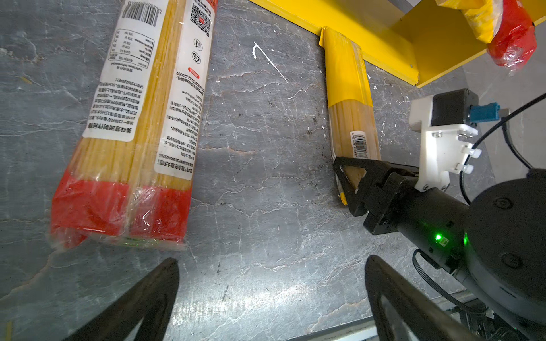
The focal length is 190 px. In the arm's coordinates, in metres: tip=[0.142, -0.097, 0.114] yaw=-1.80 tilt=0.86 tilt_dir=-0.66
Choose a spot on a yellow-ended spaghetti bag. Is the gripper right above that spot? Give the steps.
Yellow-ended spaghetti bag: pixel (350, 97)
Spot straight below the gripper: (222, 249)
Offset right in the picture ≈ 0.169 m
Offset up in the picture ≈ 0.190 m
Picture right, in the arm's axes = (cos(yaw), sin(yaw)) = (cos(-1.80), sin(-1.80)) = (-0.227, -0.974)
Picture up, in the arm's axes = (-sin(yaw), cos(yaw)) = (0.974, -0.227)
Move = offset right · picture right + offset up · picture up = 0.169 · (-0.227, -0.974) + 0.190 · (0.974, -0.227) = (0.147, -0.208) m
Target = tip + move = (0.142, -0.097) + (0.147, -0.208) = (0.289, -0.305) m
Distance to move = √(0.147² + (-0.208)²) = 0.255 m
Lined up (within 0.02 m)? 0.255 ≥ 0.02, so no
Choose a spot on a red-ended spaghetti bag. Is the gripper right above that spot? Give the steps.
Red-ended spaghetti bag: pixel (138, 118)
Spot straight below the gripper: (222, 249)
Offset right in the picture ≈ -0.080 m
Offset up in the picture ≈ 0.098 m
Picture right, in the arm's axes = (cos(yaw), sin(yaw)) = (cos(-1.80), sin(-1.80)) = (-0.227, -0.974)
Picture up, in the arm's axes = (-sin(yaw), cos(yaw)) = (0.974, -0.227)
Move = offset right · picture right + offset up · picture up = -0.080 · (-0.227, -0.974) + 0.098 · (0.974, -0.227) = (0.114, 0.056) m
Target = tip + move = (0.142, -0.097) + (0.114, 0.056) = (0.256, -0.041) m
Distance to move = √(0.114² + 0.056²) = 0.127 m
Lined up (within 0.02 m)? 0.127 ≥ 0.02, so no
